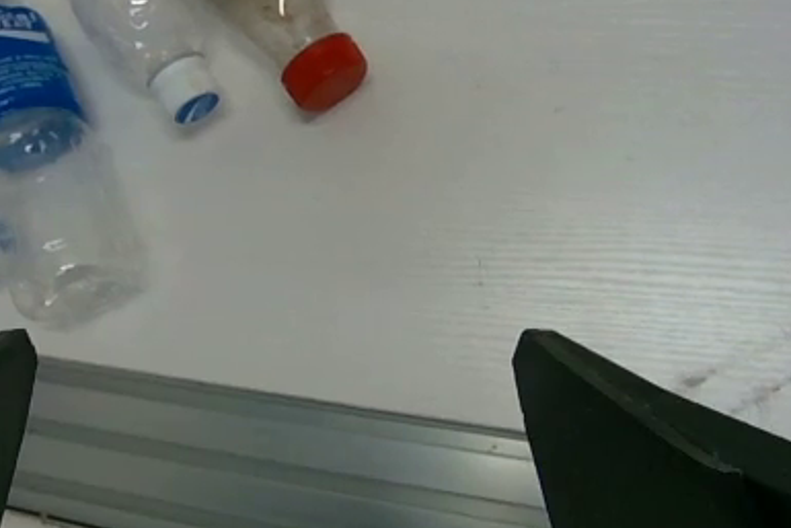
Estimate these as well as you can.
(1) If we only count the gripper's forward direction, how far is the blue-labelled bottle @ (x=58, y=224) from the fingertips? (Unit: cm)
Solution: 21.4 cm
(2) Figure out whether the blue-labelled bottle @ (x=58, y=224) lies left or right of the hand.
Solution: left
